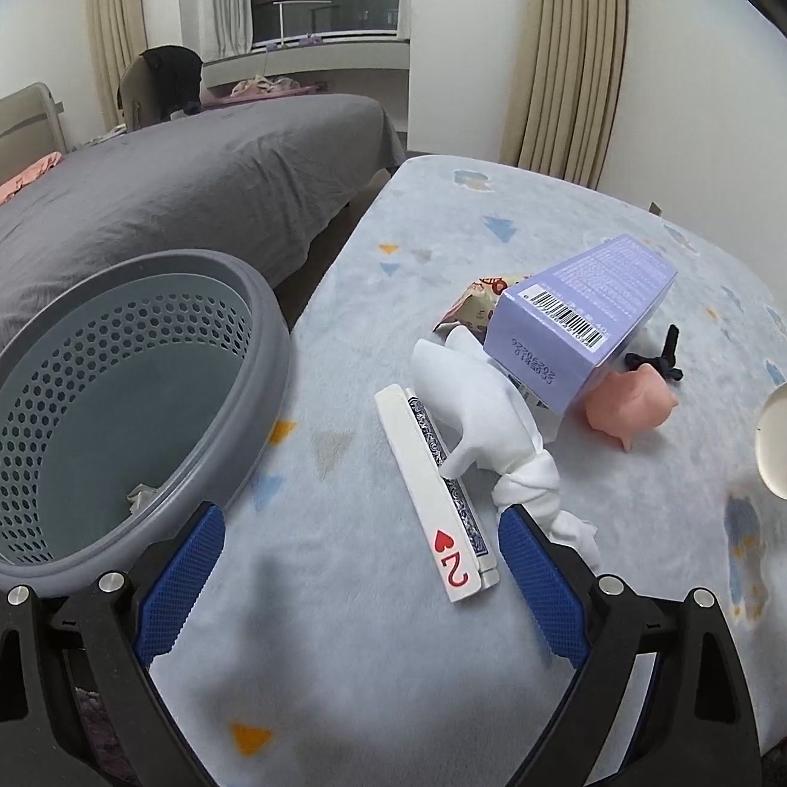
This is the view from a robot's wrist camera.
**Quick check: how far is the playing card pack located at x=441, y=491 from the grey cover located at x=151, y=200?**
48.1 cm

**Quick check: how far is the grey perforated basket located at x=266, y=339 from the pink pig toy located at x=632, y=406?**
18.1 cm

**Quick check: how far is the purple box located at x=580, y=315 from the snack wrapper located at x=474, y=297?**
6.4 cm

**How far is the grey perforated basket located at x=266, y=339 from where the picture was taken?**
17.4 cm

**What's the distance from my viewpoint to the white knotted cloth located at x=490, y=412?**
12.3 cm

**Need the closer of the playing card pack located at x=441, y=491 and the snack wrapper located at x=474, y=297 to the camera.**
The playing card pack

